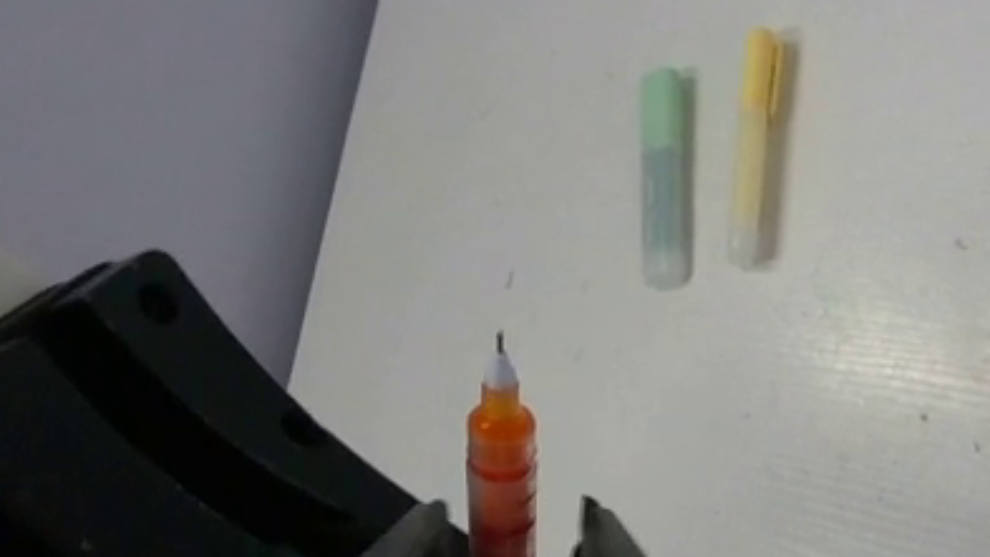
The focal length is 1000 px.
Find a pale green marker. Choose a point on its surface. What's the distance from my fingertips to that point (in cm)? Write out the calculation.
Where the fingertips would meet: at (511, 532), depth: about 14.9 cm
Pale green marker: at (663, 99), depth: about 53.3 cm
Forward = object depth - fingertip depth = 53.3 - 14.9 = 38.4 cm
Right of the fingertips: about 6.8 cm
Down from the fingertips: about -18.5 cm
Straight-line distance = sqrt(forward^2 + right^2 + down^2) = sqrt(38.4^2 + 6.8^2 + (-18.5)^2) = 43.2 cm
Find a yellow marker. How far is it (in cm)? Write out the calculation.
Location: (764, 54)
Edge pixels: (742, 265), (767, 32)
Apparent span = sqrt((767 - 742)^2 + (265 - 32)^2) = 234 px
True span: about 11.5 cm
Distance = focal length * true span / apparent span = 1000 * 11.5 / 234 = 49.1 cm
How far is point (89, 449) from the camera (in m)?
0.147
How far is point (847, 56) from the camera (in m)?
0.475
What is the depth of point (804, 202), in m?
0.481
